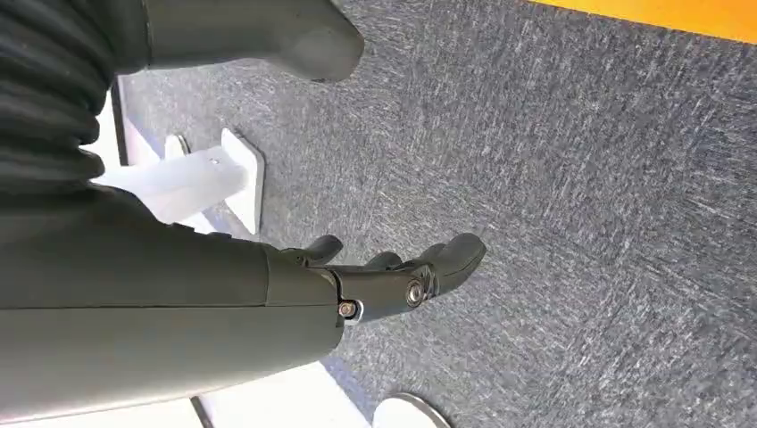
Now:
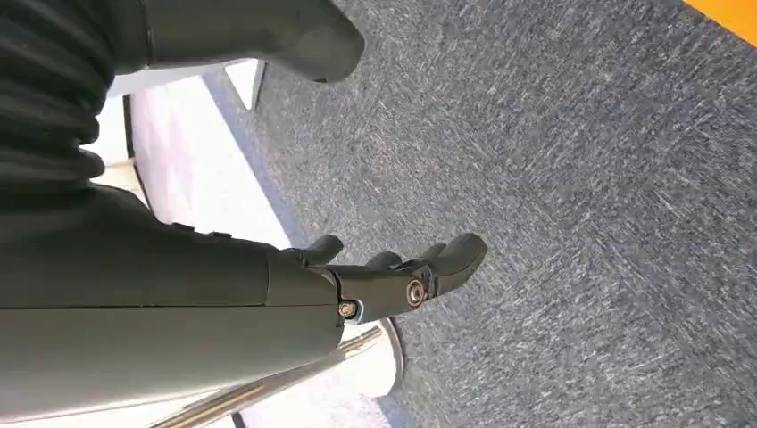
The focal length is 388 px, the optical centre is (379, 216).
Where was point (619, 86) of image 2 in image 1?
[610, 110]
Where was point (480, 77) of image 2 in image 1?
[471, 141]
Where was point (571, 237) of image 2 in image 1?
[618, 272]
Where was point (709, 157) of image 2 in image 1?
[732, 149]
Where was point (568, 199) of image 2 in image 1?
[599, 233]
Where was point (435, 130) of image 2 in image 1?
[440, 203]
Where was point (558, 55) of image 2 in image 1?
[540, 101]
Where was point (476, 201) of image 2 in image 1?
[502, 263]
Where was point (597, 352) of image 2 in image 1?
[702, 399]
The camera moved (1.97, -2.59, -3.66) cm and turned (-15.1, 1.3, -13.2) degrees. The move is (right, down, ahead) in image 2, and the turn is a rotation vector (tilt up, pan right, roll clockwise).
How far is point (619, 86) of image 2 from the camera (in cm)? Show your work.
In image 1: (610, 110)
Lens distortion: small
With the camera's turn undone = (610, 110) rotated by (15.1, -1.3, 13.2) degrees = (651, 55)
Disparity in x = 651 − 619 = 32 px
Pixels from centre = 651 − 379 = 272 px
Depth = (focal length × move right − pixels from centre × move ahead) / disparity = (388 × 1.97 − 272 × (-3.66)) / 32 = (764.36 − (-995.52)) / 32 = 1759.88 / 32 = 55.0 cm
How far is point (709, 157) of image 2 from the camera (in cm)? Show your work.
In image 1: (732, 149)
Lens distortion: small
With the camera's turn undone = (732, 149) rotated by (15.1, -1.3, 13.2) degrees = (753, 128)
Disparity in x = 753 − 709 = 44 px
Pixels from centre = 753 − 379 = 374 px
Depth = (focal length × move right − pixels from centre × move ahead) / disparity = (388 × 1.97 − 374 × (-3.66)) / 44 = (764.36 − (-1368.84)) / 44 = 2133.2 / 44 = 48.5 cm
